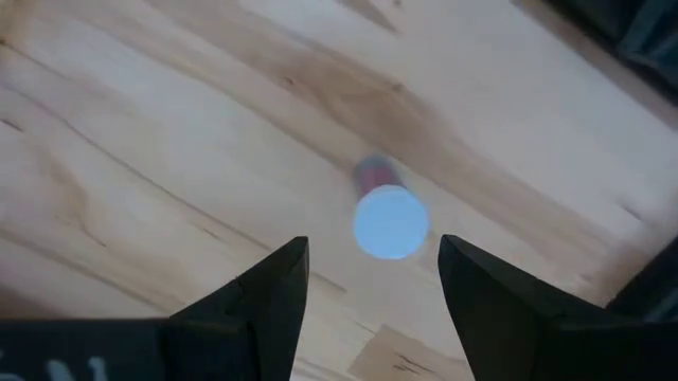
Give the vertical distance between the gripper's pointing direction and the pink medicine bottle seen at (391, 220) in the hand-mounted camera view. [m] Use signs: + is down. -0.003
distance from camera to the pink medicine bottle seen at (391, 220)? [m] 0.122
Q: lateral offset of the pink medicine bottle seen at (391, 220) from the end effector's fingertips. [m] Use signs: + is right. 0.006
